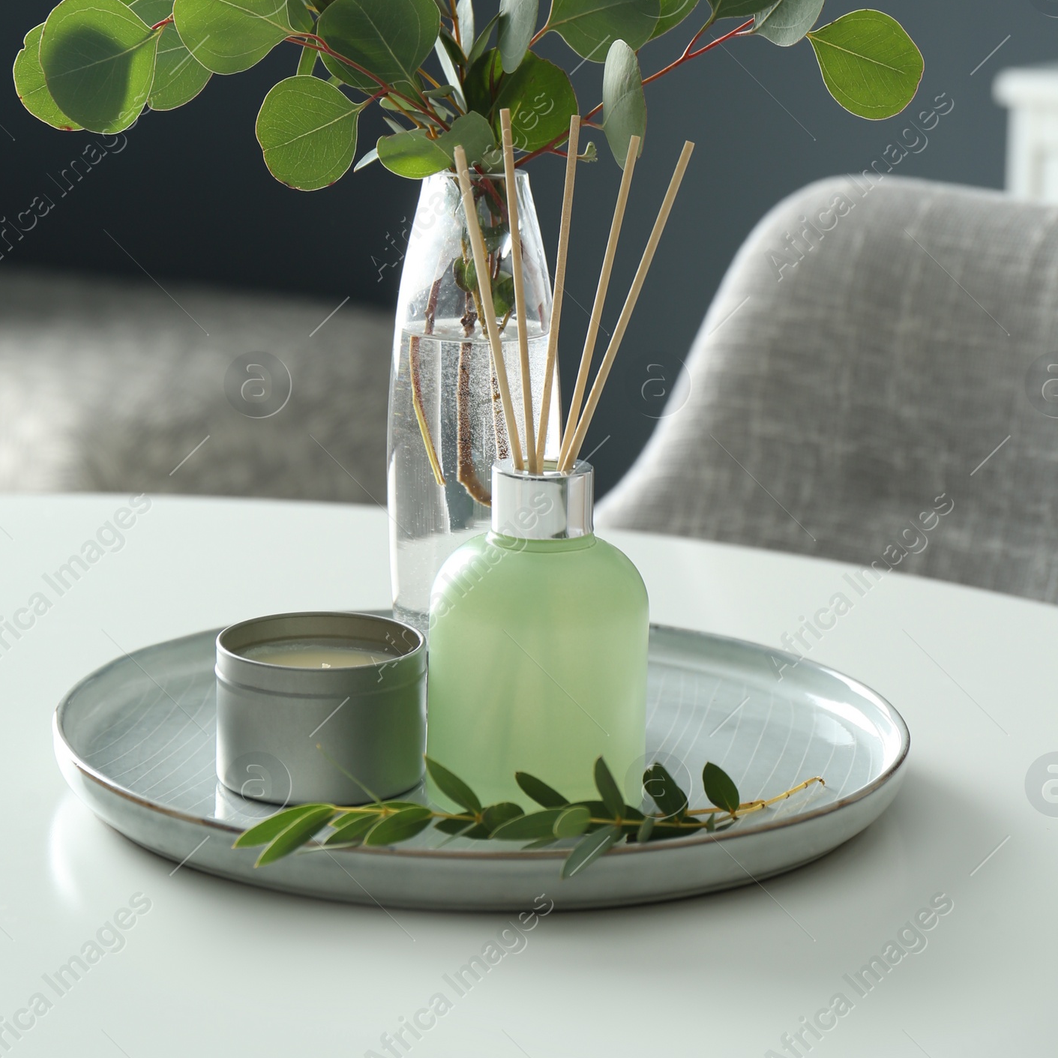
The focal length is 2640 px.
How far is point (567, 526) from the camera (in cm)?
90.4
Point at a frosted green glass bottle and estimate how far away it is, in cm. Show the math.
Location: (538, 645)
Edge pixels: (517, 801), (538, 477)
Size in pixels = √((538 - 517)² + (801 - 477)²) = 325 px
Real size ≈ 11.0 cm
Distance from the camera = focal length × real size / size in pixels = 2640 × 11.0 / 325 = 89.4 cm
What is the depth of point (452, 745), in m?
0.902
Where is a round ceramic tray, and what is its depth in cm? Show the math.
Location: (688, 729)
Edge pixels: (69, 779), (897, 779)
Size in pixels = 897 - 69 = 828 px
Real size ≈ 29.5 cm
Distance from the camera = focal length × real size / size in pixels = 2640 × 29.5 / 828 = 94.1 cm
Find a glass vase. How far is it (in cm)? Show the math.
Location: (456, 378)
Edge pixels: (420, 630), (488, 176)
Size in pixels = √((488 - 420)² + (630 - 176)²) = 459 px
Real size ≈ 17.4 cm
Distance from the camera = focal length × real size / size in pixels = 2640 × 17.4 / 459 = 100.1 cm
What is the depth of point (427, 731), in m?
0.916
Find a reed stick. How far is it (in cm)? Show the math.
Location: (519, 275)
Edge pixels: (505, 109), (533, 469)
Size in pixels = √((533 - 505)² + (469 - 109)²) = 361 px
Real size ≈ 12.7 cm
Distance from the camera = focal length × real size / size in pixels = 2640 × 12.7 / 361 = 92.9 cm
